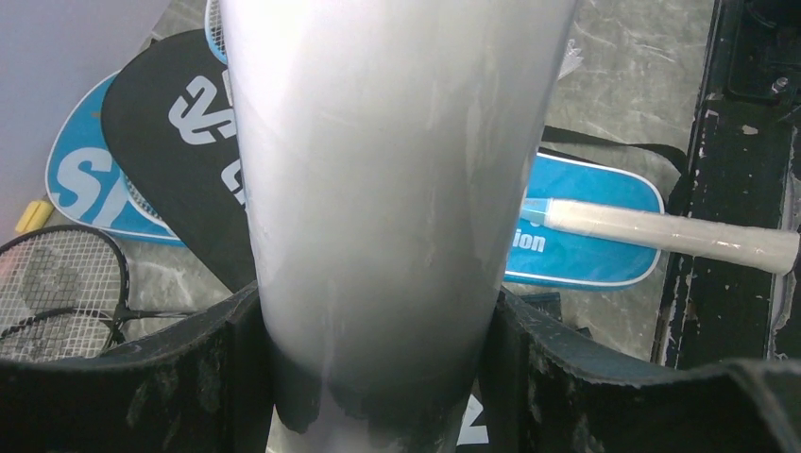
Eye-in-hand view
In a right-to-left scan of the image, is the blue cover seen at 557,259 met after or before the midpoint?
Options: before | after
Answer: before
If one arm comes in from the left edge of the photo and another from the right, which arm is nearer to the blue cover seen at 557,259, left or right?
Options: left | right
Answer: right
